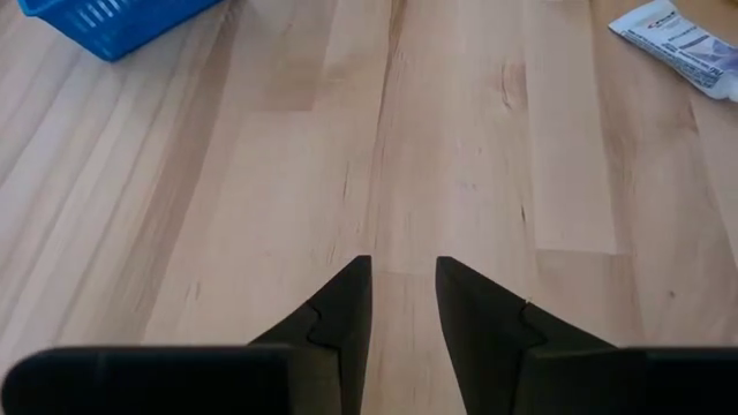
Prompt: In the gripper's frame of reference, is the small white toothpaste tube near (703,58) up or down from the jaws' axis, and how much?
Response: up 65 mm

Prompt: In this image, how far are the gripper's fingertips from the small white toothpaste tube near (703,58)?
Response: 237 mm

